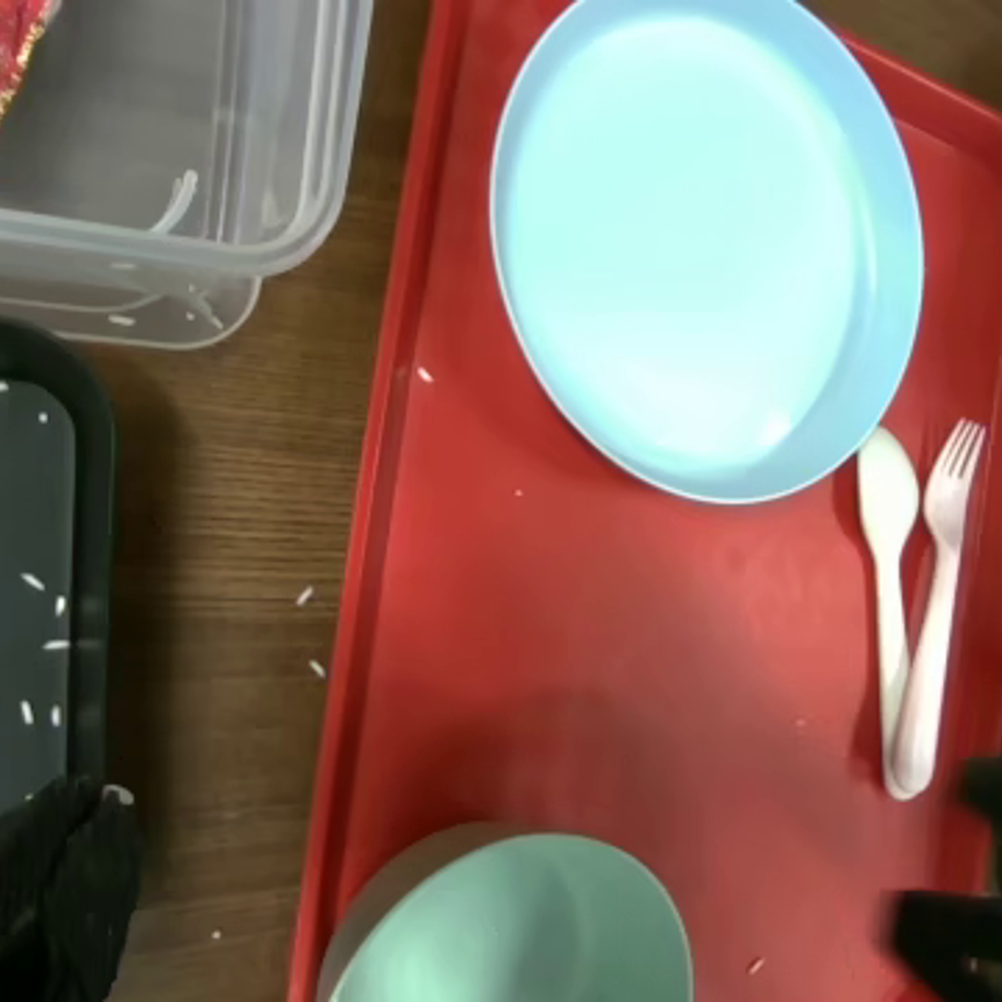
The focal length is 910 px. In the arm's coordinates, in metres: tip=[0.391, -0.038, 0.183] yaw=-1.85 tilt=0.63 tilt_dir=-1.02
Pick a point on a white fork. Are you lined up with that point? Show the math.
White fork: pixel (953, 471)
Where the gripper would land if lowered straight down: (278, 610)
Gap right in the image ≈ 0.277 m
Gap up in the image ≈ 0.048 m
Image right, in the arm's axes = (cos(yaw), sin(yaw)) = (cos(-1.85), sin(-1.85)) = (-0.276, -0.961)
Image up, in the arm's axes = (-sin(yaw), cos(yaw)) = (0.961, -0.276)
Move = gap right · image right + gap up · image up = 0.277 · (-0.276, -0.961) + 0.048 · (0.961, -0.276) = (-0.030, -0.279) m
Goal = tip + move = (0.391, -0.038) + (-0.030, -0.279) = (0.361, -0.317) m
Distance to move = √((-0.030)² + (-0.279)²) = 0.281 m
Lined up (within 0.02 m)? 0.281 ≥ 0.02, so no
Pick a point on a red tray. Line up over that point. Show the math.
Red tray: pixel (608, 666)
Where the gripper would land if lowered straight down: (278, 610)
Gap right in the image ≈ 0.112 m
Gap up in the image ≈ -0.025 m
Image right, in the arm's axes = (cos(yaw), sin(yaw)) = (cos(-1.85), sin(-1.85)) = (-0.276, -0.961)
Image up, in the arm's axes = (-sin(yaw), cos(yaw)) = (0.961, -0.276)
Move = gap right · image right + gap up · image up = 0.112 · (-0.276, -0.961) + (-0.025) · (0.961, -0.276) = (-0.055, -0.101) m
Goal = tip + move = (0.391, -0.038) + (-0.055, -0.101) = (0.336, -0.139) m
Distance to move = √((-0.055)² + (-0.101)²) = 0.115 m
Already lined up (within 0.02 m)? 0.115 ≥ 0.02, so no
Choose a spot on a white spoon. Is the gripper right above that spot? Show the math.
White spoon: pixel (886, 471)
Where the gripper would land if lowered straight down: (278, 610)
Gap right in the image ≈ 0.237 m
Gap up in the image ≈ 0.047 m
Image right, in the arm's axes = (cos(yaw), sin(yaw)) = (cos(-1.85), sin(-1.85)) = (-0.276, -0.961)
Image up, in the arm's axes = (-sin(yaw), cos(yaw)) = (0.961, -0.276)
Move = gap right · image right + gap up · image up = 0.237 · (-0.276, -0.961) + 0.047 · (0.961, -0.276) = (-0.020, -0.241) m
Goal = tip + move = (0.391, -0.038) + (-0.020, -0.241) = (0.371, -0.279) m
Distance to move = √((-0.020)² + (-0.241)²) = 0.242 m
Lined up (within 0.02 m)? 0.242 ≥ 0.02, so no
